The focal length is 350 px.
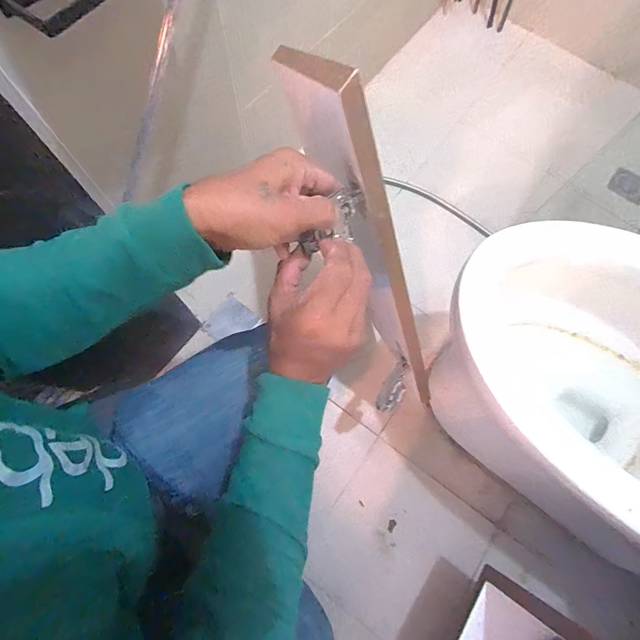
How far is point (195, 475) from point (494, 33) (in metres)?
1.55

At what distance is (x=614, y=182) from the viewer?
1.07 metres

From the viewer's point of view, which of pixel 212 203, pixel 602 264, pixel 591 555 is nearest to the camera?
pixel 212 203

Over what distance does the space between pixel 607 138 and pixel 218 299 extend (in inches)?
49.32

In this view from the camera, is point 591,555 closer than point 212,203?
No

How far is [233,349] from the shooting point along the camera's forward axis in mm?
522

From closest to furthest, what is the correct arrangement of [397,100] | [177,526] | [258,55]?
[177,526] → [258,55] → [397,100]

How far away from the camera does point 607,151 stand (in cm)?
109.6

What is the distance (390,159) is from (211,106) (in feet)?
1.92

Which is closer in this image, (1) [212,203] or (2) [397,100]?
(1) [212,203]

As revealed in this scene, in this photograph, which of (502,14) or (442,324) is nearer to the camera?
(442,324)

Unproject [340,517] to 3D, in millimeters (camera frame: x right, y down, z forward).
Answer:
(43, 410, 728)

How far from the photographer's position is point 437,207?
3.053 ft

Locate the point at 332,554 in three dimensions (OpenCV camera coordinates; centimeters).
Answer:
(2.6, 48.1, 72.0)

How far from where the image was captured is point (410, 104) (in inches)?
42.84

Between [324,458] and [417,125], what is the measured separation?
1.00m

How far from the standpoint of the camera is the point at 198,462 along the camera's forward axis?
460 millimetres

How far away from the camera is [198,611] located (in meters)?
0.28

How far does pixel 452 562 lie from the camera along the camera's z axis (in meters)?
0.70

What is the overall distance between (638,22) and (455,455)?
4.788ft

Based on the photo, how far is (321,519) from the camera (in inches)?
29.06

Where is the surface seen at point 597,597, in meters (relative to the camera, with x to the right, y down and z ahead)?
(0.464, 0.464, 0.587)

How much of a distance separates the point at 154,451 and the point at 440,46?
1434 mm
